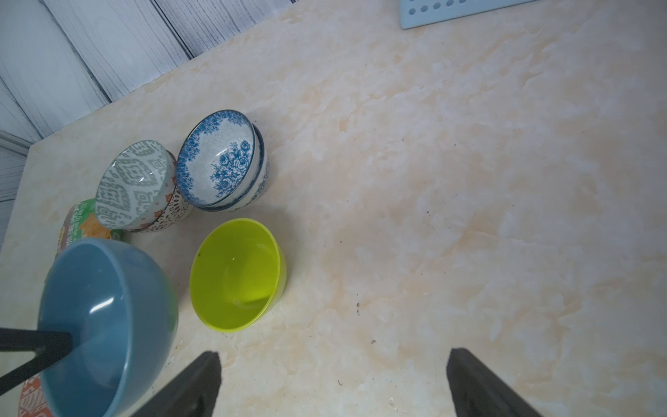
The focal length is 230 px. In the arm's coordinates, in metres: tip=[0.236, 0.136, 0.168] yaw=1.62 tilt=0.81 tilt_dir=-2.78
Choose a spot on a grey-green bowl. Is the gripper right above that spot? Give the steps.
Grey-green bowl: pixel (133, 184)
Spot straight below the gripper: (378, 316)
Error right in the picture: about -0.324 m
Error up in the picture: about 0.154 m
Picture right, in the arm's axes = (cos(yaw), sin(yaw)) = (cos(1.62), sin(1.62)) = (-0.049, 0.999)
Picture up, in the arm's axes = (-sin(yaw), cos(yaw)) = (-0.999, -0.049)
Move = error right * picture right + error up * picture up = -0.324 * (-0.049, 0.999) + 0.154 * (-0.999, -0.049) = (-0.138, -0.331) m
Target = tip + move = (0.236, 0.136) + (-0.138, -0.331) = (0.098, -0.195) m
Distance to move = sqrt((-0.138)^2 + (-0.331)^2) = 0.359 m
Lined up (within 0.02 m)? 0.359 >= 0.02, so no
